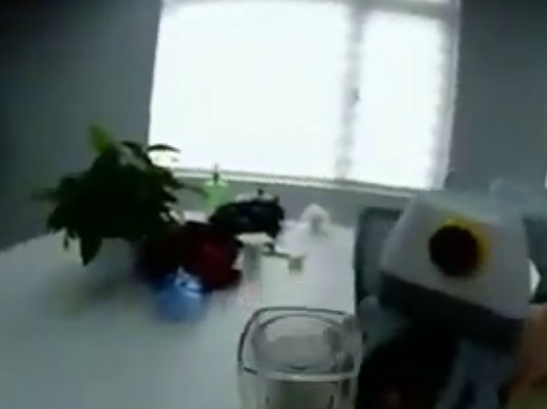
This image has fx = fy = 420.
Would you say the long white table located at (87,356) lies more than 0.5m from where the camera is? yes
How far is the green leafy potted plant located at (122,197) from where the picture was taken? 0.960m from the camera.
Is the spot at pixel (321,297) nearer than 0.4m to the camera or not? no
